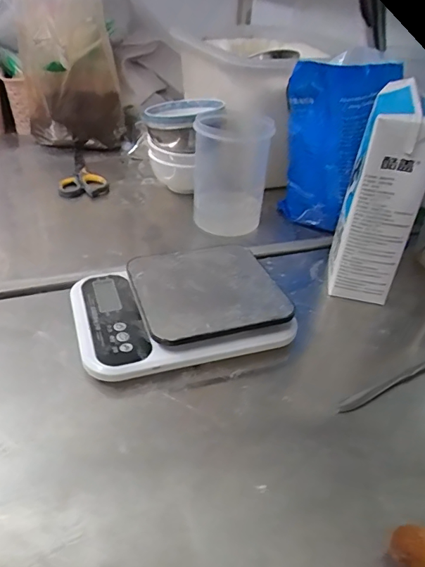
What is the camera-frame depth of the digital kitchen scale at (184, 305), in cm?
45.4
